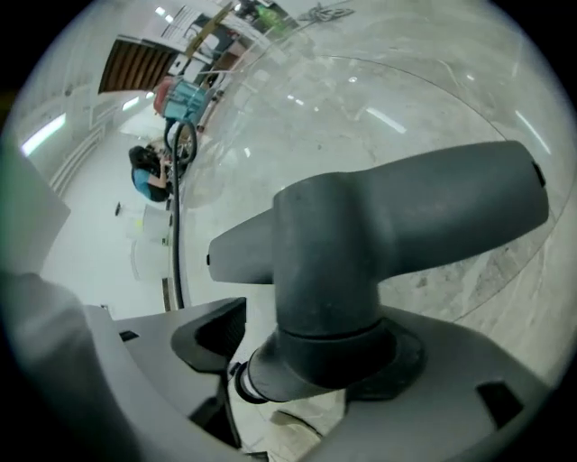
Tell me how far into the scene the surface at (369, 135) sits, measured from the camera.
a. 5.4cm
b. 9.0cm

b.

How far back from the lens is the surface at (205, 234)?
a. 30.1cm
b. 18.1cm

a.

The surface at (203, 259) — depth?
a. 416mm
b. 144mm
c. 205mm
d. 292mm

d.

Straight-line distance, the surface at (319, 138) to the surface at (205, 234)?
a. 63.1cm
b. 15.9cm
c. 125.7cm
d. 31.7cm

d.

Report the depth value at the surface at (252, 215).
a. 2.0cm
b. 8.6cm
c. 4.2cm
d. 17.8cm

d.

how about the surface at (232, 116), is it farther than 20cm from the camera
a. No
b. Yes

b.

